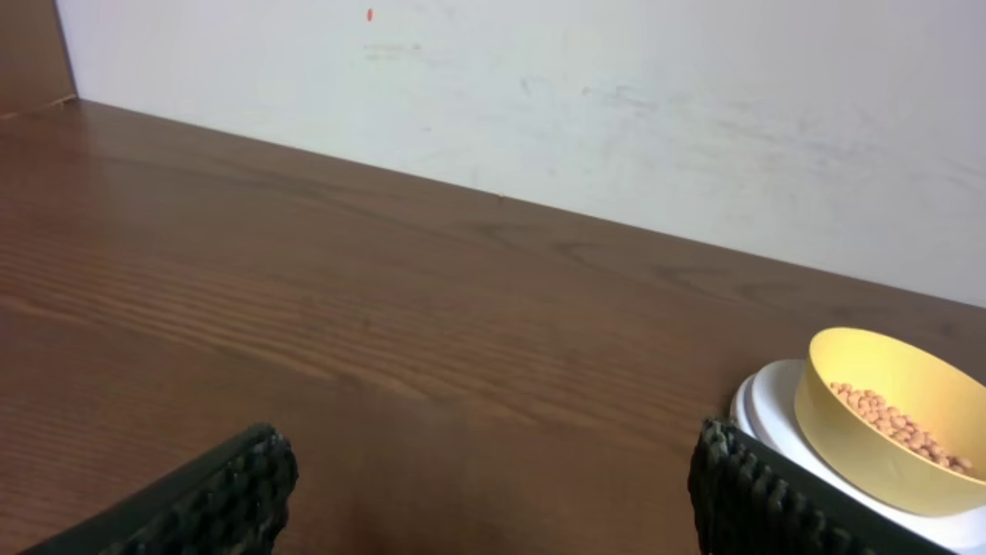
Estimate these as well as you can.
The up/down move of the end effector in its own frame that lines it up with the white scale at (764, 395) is 14.6 cm down.
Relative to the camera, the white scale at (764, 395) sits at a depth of 33.5 cm.
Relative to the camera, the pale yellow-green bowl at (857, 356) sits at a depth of 33.9 cm.
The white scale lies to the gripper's right.
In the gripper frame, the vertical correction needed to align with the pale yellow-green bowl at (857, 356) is 12.5 cm down.
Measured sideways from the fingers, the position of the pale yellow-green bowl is 24.6 cm to the right.
